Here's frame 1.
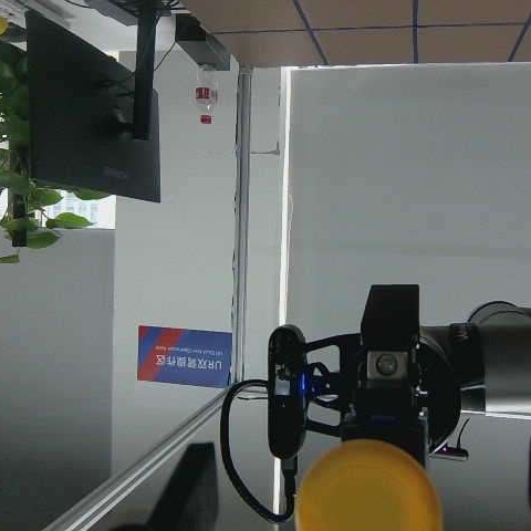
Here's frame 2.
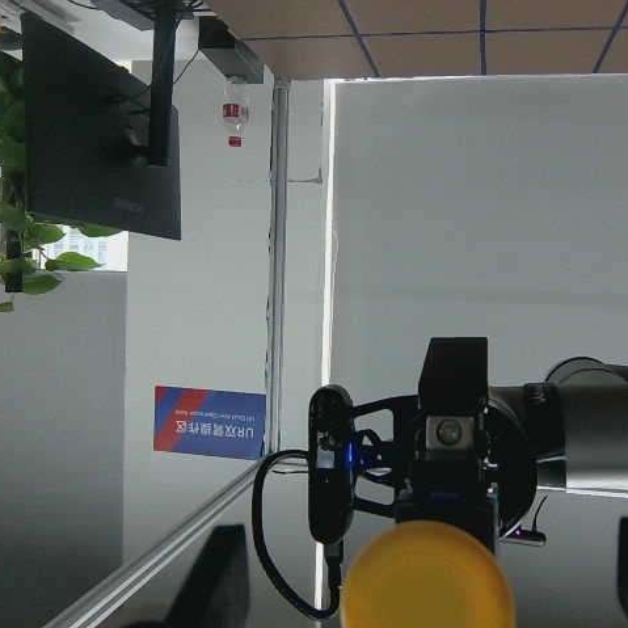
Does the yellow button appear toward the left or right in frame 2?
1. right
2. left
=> 1
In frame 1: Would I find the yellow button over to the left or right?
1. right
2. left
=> 1
